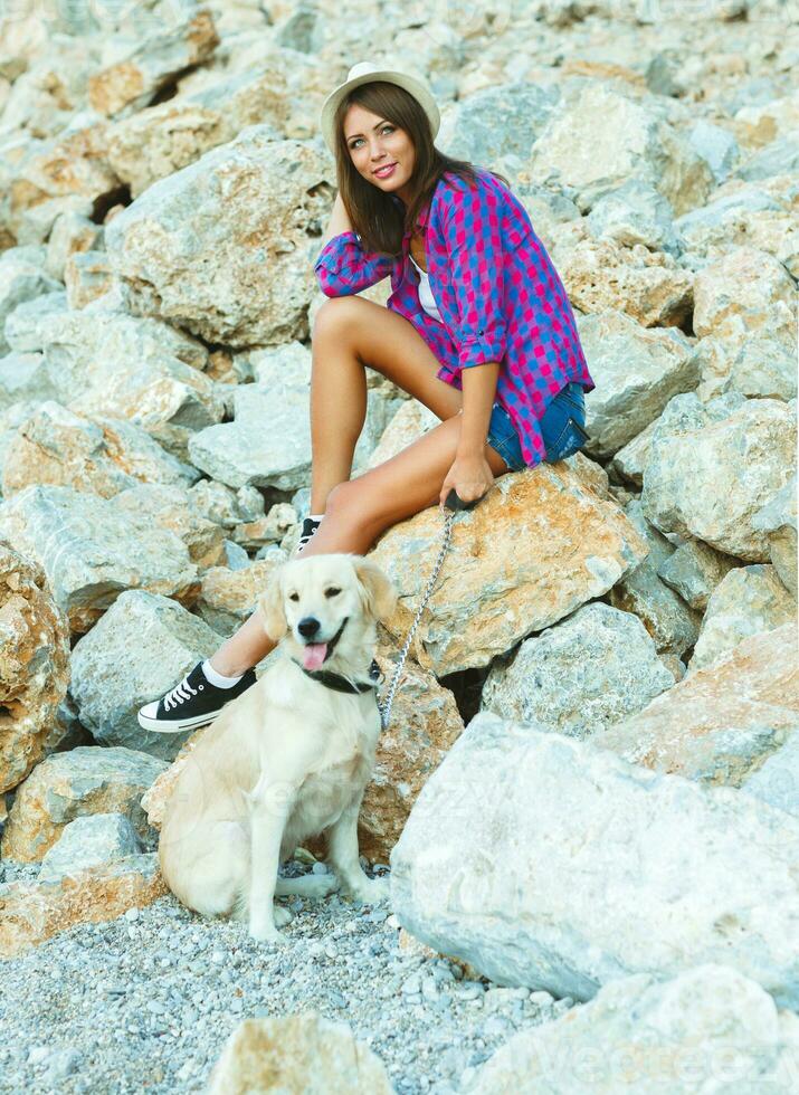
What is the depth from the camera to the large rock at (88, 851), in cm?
420.3
